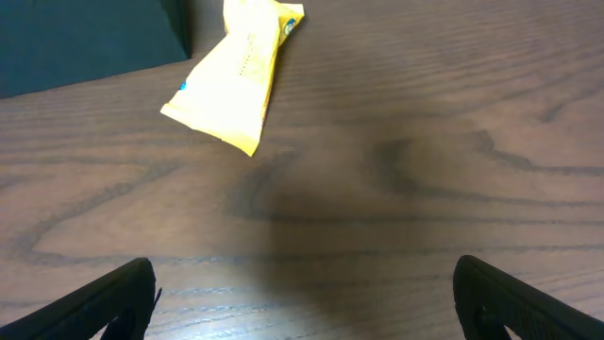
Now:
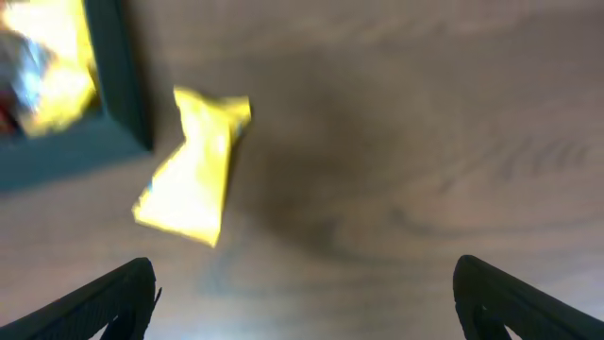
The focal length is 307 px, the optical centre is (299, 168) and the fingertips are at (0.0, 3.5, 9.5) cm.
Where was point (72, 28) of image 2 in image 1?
out of view
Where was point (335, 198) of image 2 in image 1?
[402, 117]
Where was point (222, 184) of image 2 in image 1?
[266, 86]
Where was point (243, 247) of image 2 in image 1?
[286, 164]
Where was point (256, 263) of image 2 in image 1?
[299, 184]
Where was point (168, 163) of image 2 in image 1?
[205, 56]
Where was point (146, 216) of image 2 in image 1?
[174, 113]
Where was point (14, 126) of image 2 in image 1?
out of view
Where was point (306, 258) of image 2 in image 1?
[362, 183]
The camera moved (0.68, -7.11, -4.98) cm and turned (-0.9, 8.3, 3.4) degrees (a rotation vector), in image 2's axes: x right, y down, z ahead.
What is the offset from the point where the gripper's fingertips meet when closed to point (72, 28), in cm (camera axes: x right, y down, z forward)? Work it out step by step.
In image 1: out of view, so can't triangulate
Depth ≈ 23.0 cm
Right of the camera ≈ -17.2 cm
Down from the camera ≈ -10.6 cm
Offset = (right, down, depth) - fingertips = (-17.2, -10.6, 23.0) - (0.0, 3.5, 9.5) = (-17.2, -14.1, 13.5) cm
If I closed now, would that point be between the fingertips? no
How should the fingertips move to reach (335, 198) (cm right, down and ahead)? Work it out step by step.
In image 1: (402, 117)
Lens distortion: small
With the camera's turn undone = (402, 117) rotated by (0.9, -8.3, -3.4) degrees = (352, 109)
Disparity in y = 109 - 198 = -89 px
Pixels from centre = 109 - 168 = -59 px
Depth = (focal length × move down - pixels from centre × move ahead) / disparity = (307 × (-7.11) - (-59) × (-4.98)) / (-89) = (-2182.77 - 293.82) / (-89) = -2476.59 / (-89) = 27.8 cm
Right of the camera = (x - centre x) × depth / focal length = (335 - 299) × 27.8 / 307 = 3.3 cm
Down from the camera = (y - centre y) × depth / focal length = (198 - 168) × 27.8 / 307 = 2.7 cm
Offset = (right, down, depth) - fingertips = (3.3, 2.7, 27.8) - (0.0, 3.5, 9.5) = (3.3, -0.8, 18.3) cm
If I closed now, would that point be between the fingertips? no
